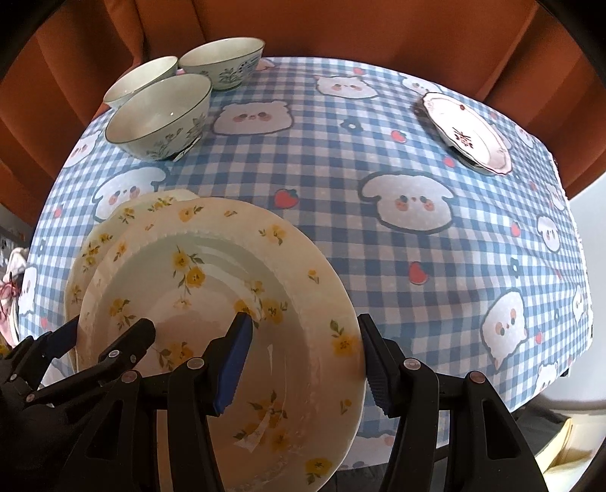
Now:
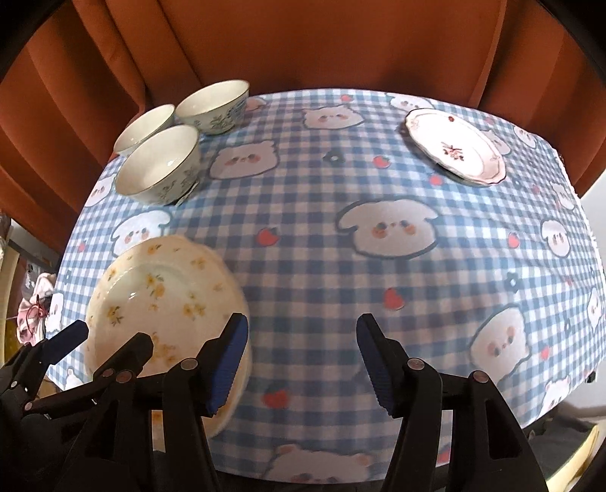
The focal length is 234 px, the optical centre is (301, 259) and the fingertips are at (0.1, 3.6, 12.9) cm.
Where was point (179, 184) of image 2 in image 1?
[185, 133]
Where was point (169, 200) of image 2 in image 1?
[168, 153]
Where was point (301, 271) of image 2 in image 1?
[324, 238]
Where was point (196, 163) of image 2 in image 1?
[205, 112]
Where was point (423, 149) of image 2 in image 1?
[439, 130]
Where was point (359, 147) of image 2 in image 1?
[375, 119]
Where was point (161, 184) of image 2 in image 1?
[165, 131]
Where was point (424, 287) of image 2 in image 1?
[443, 264]
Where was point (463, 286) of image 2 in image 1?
[476, 266]
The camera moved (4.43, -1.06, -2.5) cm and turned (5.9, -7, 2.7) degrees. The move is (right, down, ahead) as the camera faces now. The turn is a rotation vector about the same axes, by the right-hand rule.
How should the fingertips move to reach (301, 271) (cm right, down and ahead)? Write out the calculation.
In image 1: (324, 238)
Lens distortion: small
Without the rotation = (324, 238) rotated by (-5.9, 7, -2.7) degrees = (353, 260)
Parallax in x = 353 − 301 = 52 px
Pixels from centre = 353 − 301 = 52 px
Depth = (focal length × move right − pixels from centre × move ahead) ÷ parallax = (234 × 4.43 − 52 × (-2.5)) ÷ 52 = (1036.62 − (-130)) ÷ 52 = 1166.62 ÷ 52 = 22.4 cm
Right of the camera = (x − centre x) × depth ÷ focal length = (301 − 301) × 22.4 ÷ 234 = 0.0 cm
Down from the camera = (y − centre y) × depth ÷ focal length = (271 − 259) × 22.4 ÷ 234 = 1.1 cm
From the fingertips = (right, down, depth) − fingertips = (0.0, 1.1, 22.4) − (0.1, 3.6, 12.9) = (-0.1, -2.5, 9.5) cm
Is that point where the fingertips would close? no
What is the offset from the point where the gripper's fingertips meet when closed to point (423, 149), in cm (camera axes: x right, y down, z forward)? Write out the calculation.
In image 1: (439, 130)
Lens distortion: too large to triangulate
Depth by eye ≈ 24.5 cm
Right of the camera ≈ 15.6 cm
Down from the camera ≈ -14.1 cm
From the fingertips = (right, down, depth) − fingertips = (15.6, -14.1, 24.5) − (0.1, 3.6, 12.9) = (15.5, -17.7, 11.6) cm
Is that point where the fingertips would close? no
